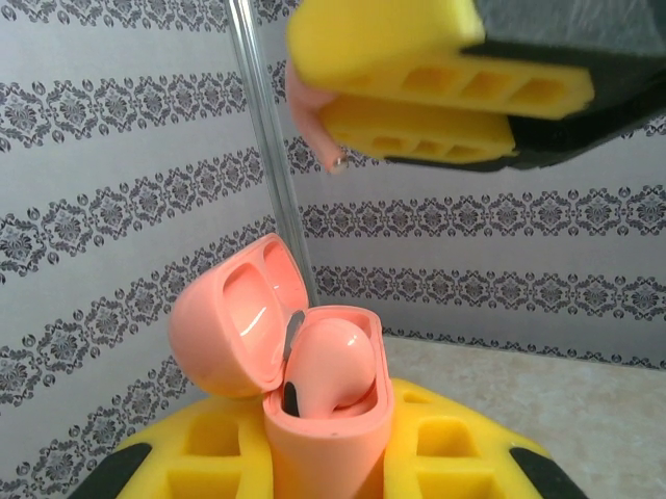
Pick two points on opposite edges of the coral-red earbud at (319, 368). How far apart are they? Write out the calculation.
Real span ≈ 1.5 cm
Endpoints: (285, 368), (375, 368)
Span in pixels = 375 − 285 = 90 px
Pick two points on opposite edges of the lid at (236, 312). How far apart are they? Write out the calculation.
Real span ≈ 2.2 cm
Endpoints: (210, 269), (280, 383)
Span in pixels = √((280 − 210)² + (383 − 269)²) = 134 px
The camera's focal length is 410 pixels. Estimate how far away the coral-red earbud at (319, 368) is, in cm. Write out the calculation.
Depth = focal length × real span ÷ span in pixels = 410 × 1.5 ÷ 90 = 6.8 cm
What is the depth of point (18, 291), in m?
0.458
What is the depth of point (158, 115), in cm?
60.5
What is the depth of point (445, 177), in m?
0.658
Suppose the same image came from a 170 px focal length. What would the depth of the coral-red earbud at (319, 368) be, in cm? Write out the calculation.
Depth = focal length × real span ÷ span in pixels = 170 × 1.5 ÷ 90 = 2.8 cm
